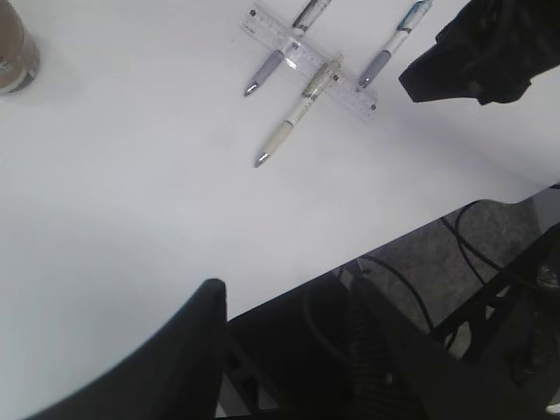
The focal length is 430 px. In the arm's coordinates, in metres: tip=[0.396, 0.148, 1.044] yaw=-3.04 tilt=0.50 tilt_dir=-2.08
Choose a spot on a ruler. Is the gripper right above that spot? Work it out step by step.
Ruler: at (259, 24)
Going straight down, the gripper lands at: (191, 241)
Error right in the image ≈ 0.063 m
Error up in the image ≈ 0.210 m
Image right, in the arm's axes = (cos(yaw), sin(yaw)) = (cos(-3.04), sin(-3.04)) = (-0.995, -0.101)
Image up, in the arm's axes = (-sin(yaw), cos(yaw)) = (0.101, -0.995)
Move = error right × image right + error up × image up = 0.063 × (-0.995, -0.101) + 0.210 × (0.101, -0.995) = (-0.041, -0.215) m
Goal = tip + move = (0.396, 0.148) + (-0.041, -0.215) = (0.355, -0.067) m
Length of the move = √((-0.041)² + (-0.215)²) = 0.219 m
Lined up (within 0.02 m)? 0.219 ≥ 0.02, so no
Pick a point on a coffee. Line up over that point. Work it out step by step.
Coffee: at (18, 50)
Going straight down, the gripper lands at: (191, 241)
Error right in the image ≈ -0.126 m
Error up in the image ≈ 0.138 m
Image right, in the arm's axes = (cos(yaw), sin(yaw)) = (cos(-3.04), sin(-3.04)) = (-0.995, -0.101)
Image up, in the arm's axes = (-sin(yaw), cos(yaw)) = (0.101, -0.995)
Move = error right × image right + error up × image up = -0.126 × (-0.995, -0.101) + 0.138 × (0.101, -0.995) = (0.139, -0.125) m
Goal = tip + move = (0.396, 0.148) + (0.139, -0.125) = (0.535, 0.023) m
Length of the move = √(0.139² + (-0.125)²) = 0.187 m
Already lined up (within 0.02 m)? 0.187 ≥ 0.02, so no
